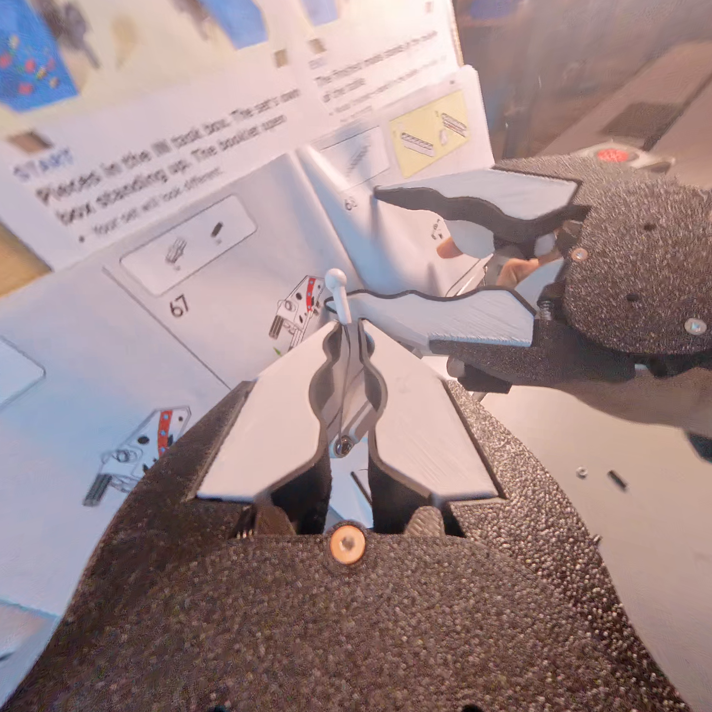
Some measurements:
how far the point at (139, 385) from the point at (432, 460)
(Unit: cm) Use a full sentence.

As the crow flies, the point at (139, 385) to the point at (432, 460) is 11.0 cm.

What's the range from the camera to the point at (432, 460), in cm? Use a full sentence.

The distance from the camera to the point at (432, 460) is 7.2 cm.

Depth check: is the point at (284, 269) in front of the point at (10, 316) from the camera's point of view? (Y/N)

N.

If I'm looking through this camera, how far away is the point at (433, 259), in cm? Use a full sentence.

From the viewpoint of this photo, the point at (433, 259) is 21.4 cm away.

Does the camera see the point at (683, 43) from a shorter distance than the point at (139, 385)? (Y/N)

N.

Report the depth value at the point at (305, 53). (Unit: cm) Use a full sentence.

The point at (305, 53) lies at roughly 14.2 cm from the camera.

